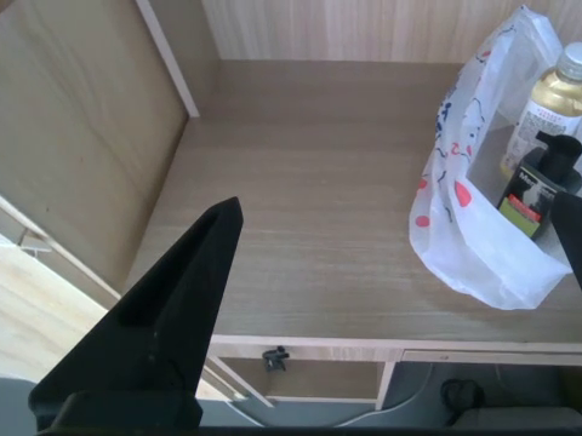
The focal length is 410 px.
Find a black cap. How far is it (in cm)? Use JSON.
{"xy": [564, 151], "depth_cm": 37.6}
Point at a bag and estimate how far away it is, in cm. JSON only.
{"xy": [505, 268], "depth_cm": 38.0}
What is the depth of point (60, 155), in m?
0.373
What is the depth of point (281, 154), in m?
0.547
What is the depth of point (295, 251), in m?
0.464
